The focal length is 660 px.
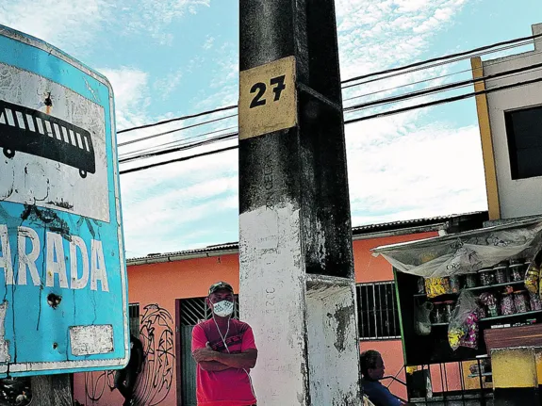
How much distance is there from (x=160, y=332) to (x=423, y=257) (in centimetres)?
800

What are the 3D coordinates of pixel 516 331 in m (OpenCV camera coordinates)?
(3.06, 1.60, 8.14)

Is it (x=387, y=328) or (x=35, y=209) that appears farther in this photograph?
(x=387, y=328)

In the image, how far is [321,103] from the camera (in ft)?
15.7

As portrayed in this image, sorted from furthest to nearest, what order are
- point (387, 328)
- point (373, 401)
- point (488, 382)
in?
point (387, 328) > point (488, 382) > point (373, 401)

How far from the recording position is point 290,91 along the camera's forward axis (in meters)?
4.37

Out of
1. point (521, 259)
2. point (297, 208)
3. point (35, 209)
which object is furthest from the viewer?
point (521, 259)

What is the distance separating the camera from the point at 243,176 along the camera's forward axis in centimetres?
449

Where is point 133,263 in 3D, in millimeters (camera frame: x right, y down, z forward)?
(-3190, 1399, 15333)

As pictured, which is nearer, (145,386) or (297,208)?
(297,208)

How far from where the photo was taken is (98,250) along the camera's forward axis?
2038 mm

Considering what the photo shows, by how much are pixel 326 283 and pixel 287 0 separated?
1.93 metres

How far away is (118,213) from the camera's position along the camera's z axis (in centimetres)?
215

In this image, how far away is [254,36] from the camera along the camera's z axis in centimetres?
461

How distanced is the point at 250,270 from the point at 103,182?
231 centimetres

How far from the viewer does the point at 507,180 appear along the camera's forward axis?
12.5m

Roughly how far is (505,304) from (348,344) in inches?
175

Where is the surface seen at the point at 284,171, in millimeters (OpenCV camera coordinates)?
(87, -204, 4308)

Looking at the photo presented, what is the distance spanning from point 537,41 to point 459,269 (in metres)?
6.44

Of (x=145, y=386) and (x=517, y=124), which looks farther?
(x=145, y=386)

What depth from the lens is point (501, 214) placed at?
12.4 m

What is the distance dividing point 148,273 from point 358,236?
553 centimetres

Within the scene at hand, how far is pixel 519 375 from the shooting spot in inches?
202
